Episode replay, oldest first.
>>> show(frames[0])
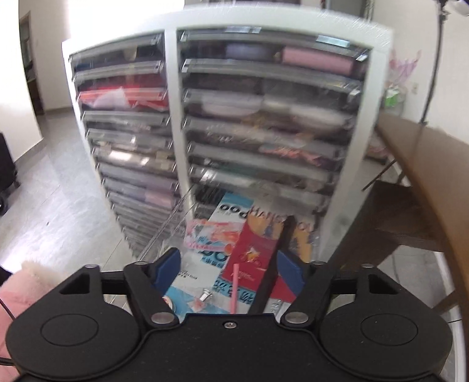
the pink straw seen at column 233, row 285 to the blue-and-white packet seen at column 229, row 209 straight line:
14.7cm.
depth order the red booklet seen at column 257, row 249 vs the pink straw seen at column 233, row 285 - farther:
The red booklet.
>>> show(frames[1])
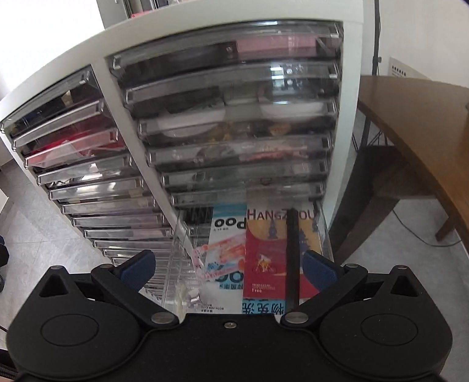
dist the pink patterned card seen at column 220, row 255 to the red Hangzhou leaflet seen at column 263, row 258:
6.4cm.
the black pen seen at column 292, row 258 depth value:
31.1cm.
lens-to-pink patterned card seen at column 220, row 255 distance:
33.1cm.
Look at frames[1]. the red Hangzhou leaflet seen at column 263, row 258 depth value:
31.8cm.
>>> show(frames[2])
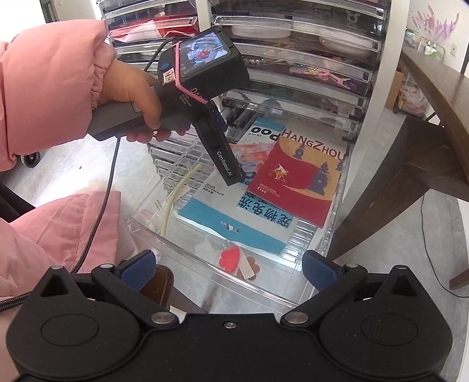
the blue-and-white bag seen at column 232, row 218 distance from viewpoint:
29.8cm.
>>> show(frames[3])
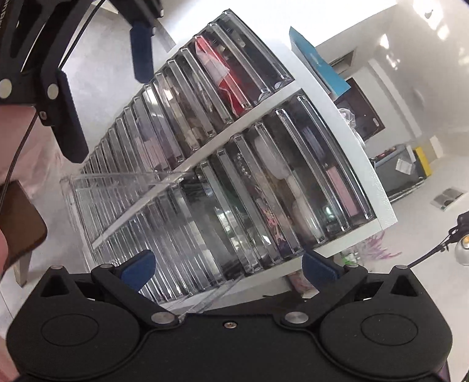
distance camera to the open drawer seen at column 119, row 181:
56.6cm.
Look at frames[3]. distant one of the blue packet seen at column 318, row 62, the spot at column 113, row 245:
The spot at column 113, row 245.
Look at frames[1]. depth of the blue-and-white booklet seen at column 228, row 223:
37.2cm.
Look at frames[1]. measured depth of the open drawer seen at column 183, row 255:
34.3cm.
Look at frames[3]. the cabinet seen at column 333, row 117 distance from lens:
32.1cm.
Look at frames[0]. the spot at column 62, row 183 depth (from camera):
132.7cm.
